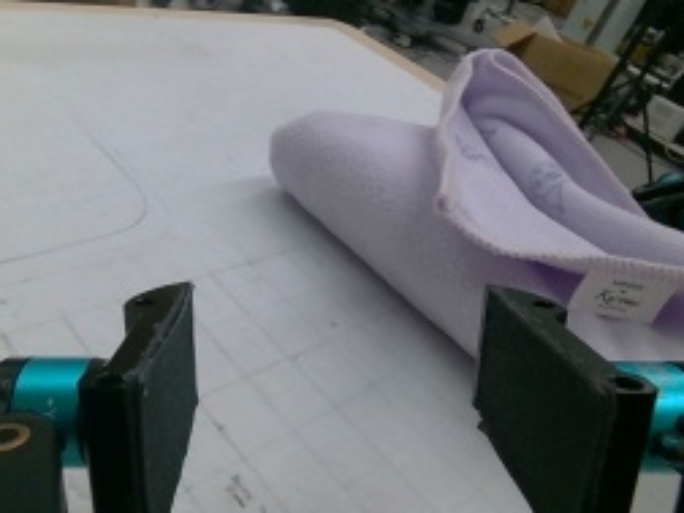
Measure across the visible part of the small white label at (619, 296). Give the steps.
Actual size: about 3.1 cm
Opposite edges: (575, 289), (664, 304)
Size in the image = sqrt((664 - 575)^2 + (304 - 289)^2) = 90 px
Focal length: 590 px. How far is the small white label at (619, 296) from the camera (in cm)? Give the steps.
Distance = focal length * actual size / size in the image = 590 * 3.1 / 90 = 20.3 cm
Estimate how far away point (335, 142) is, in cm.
24.5
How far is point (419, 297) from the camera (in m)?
0.23
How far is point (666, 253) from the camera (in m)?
0.21
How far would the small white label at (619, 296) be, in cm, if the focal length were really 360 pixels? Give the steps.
Distance = focal length * actual size / size in the image = 360 * 3.1 / 90 = 12.4 cm
